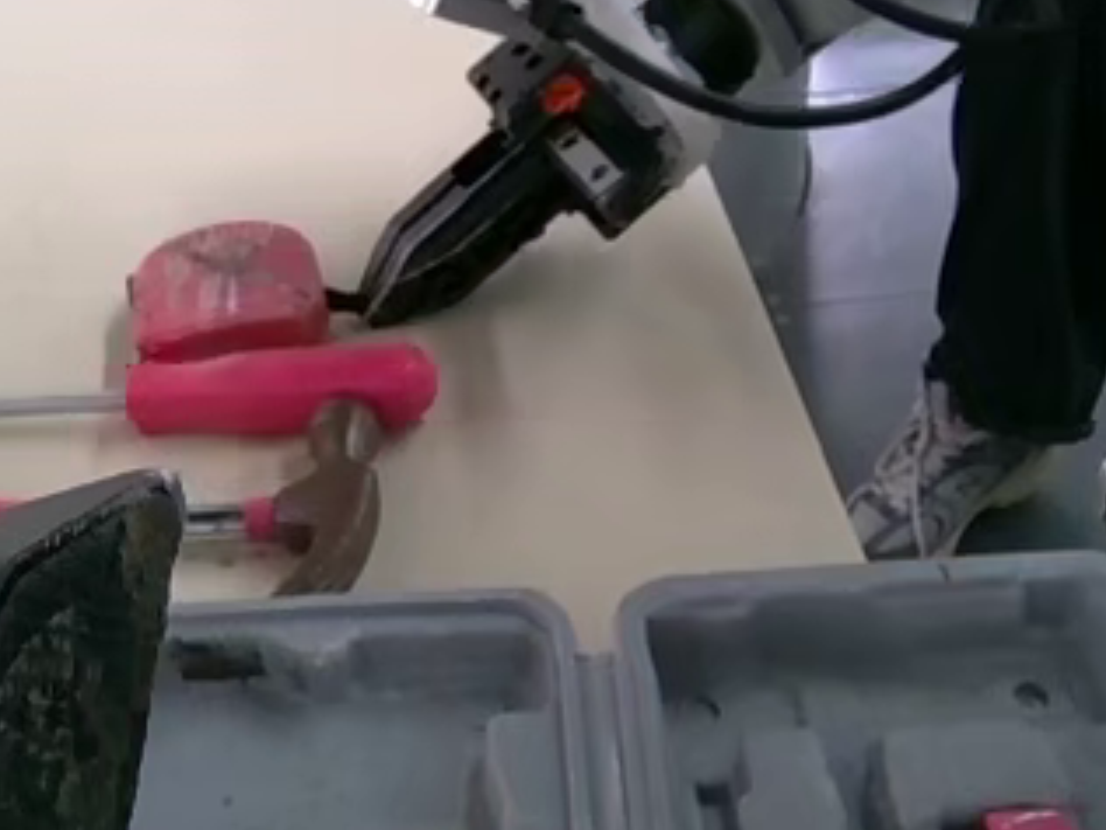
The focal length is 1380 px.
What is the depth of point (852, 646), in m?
0.298
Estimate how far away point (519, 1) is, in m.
0.354
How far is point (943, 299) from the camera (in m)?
1.243
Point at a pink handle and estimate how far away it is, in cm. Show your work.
Position in the image: (274, 397)
Edge pixels: (127, 402), (434, 382)
Apparent size = sqrt((434 - 127)^2 + (402 - 382)^2) = 308 px
Actual size: about 8.6 cm
Depth = focal length * actual size / apparent size = 1380 * 8.6 / 308 = 38.5 cm
